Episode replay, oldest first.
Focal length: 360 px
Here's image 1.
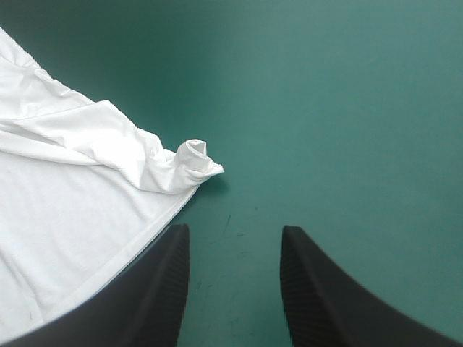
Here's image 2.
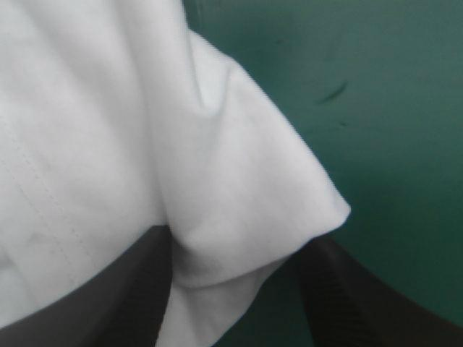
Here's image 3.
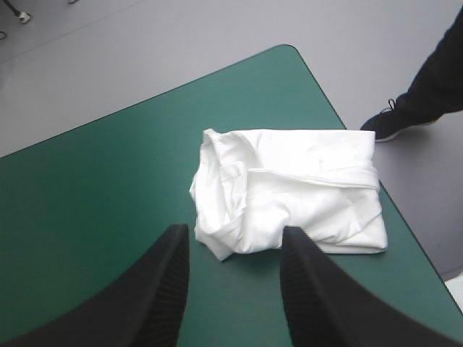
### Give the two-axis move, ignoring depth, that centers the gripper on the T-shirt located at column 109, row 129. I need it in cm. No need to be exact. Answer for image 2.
4 cm to the left, then 4 cm up

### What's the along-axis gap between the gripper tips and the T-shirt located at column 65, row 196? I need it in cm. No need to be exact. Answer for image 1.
33 cm

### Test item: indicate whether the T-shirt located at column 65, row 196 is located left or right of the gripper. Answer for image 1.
left

